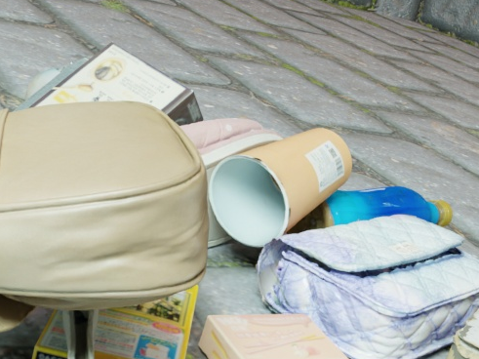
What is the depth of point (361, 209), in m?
0.866
